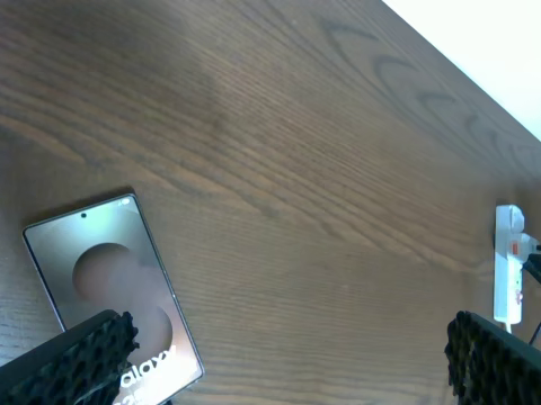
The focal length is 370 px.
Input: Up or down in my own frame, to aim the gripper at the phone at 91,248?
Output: Down
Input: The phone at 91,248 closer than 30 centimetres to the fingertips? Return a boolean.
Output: True
